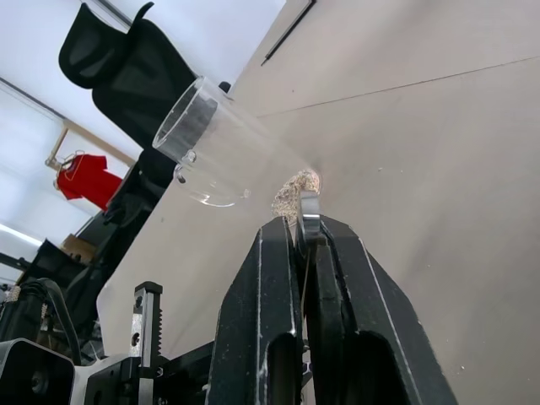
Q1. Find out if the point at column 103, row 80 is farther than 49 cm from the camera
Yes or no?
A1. yes

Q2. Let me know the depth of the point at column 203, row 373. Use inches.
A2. Roughly 6.3 in.

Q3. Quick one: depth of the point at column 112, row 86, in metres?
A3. The point at column 112, row 86 sits about 1.043 m away.

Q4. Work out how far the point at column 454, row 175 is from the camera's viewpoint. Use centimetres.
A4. Somewhere near 18.5 cm.

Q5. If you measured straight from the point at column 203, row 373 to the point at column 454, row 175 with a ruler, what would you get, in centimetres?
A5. Just about 16.9 cm.

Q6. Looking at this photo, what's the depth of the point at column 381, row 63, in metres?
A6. Approximately 0.300 m.

